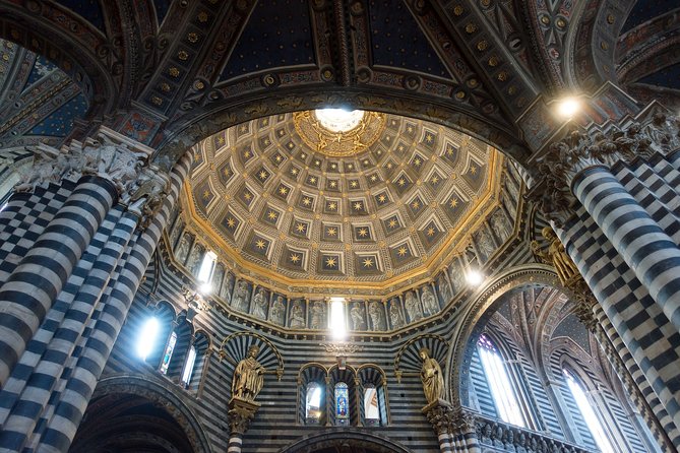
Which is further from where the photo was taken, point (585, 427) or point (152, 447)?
point (585, 427)

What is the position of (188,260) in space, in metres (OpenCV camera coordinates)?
(-6.17, 1.39, 18.83)

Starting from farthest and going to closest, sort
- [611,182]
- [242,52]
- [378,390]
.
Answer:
[378,390]
[242,52]
[611,182]

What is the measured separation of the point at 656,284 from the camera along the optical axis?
7355mm

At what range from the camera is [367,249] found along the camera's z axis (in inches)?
944

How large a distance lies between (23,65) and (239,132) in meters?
9.07

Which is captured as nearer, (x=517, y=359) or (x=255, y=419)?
(x=255, y=419)

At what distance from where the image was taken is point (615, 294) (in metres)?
8.59

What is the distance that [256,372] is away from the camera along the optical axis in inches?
698

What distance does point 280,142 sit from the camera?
80.4 feet

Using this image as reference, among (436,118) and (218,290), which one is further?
(218,290)

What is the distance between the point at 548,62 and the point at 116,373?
14.8 meters

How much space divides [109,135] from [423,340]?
48.2 feet

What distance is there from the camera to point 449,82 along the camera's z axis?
1366 cm

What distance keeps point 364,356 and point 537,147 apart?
11581 mm

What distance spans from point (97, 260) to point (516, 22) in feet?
39.4

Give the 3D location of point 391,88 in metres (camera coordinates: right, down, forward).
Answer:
(1.57, -4.16, 13.95)

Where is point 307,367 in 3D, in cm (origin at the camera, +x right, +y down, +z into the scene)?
(-133, 578, 1895)

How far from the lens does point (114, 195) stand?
9344 mm

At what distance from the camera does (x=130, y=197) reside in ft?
31.2

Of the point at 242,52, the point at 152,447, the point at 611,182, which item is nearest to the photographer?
the point at 611,182

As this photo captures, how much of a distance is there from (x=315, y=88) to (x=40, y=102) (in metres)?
9.26

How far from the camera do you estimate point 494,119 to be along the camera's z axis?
43.5 ft
